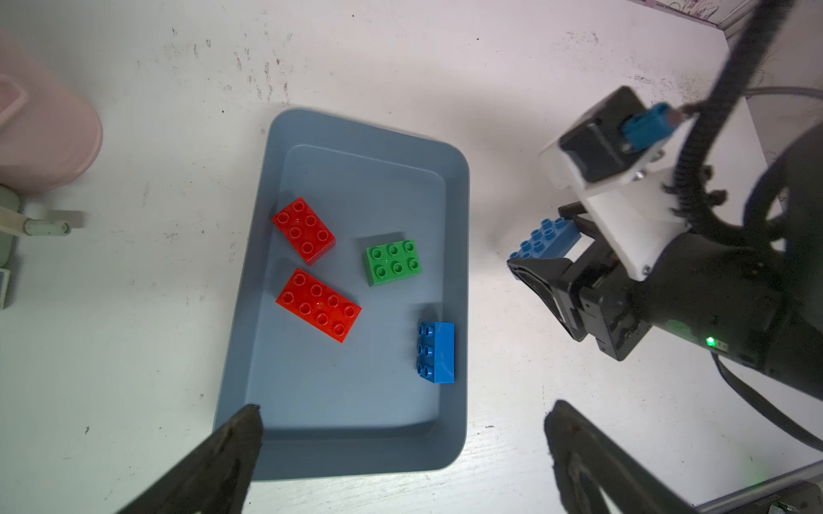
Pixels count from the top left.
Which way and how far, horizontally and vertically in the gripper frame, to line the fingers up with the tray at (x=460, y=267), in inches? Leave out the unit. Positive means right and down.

(2.1, 2.0)

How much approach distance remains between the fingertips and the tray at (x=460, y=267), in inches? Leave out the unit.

7.2

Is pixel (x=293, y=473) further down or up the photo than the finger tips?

down

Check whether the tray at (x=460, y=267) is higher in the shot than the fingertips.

yes

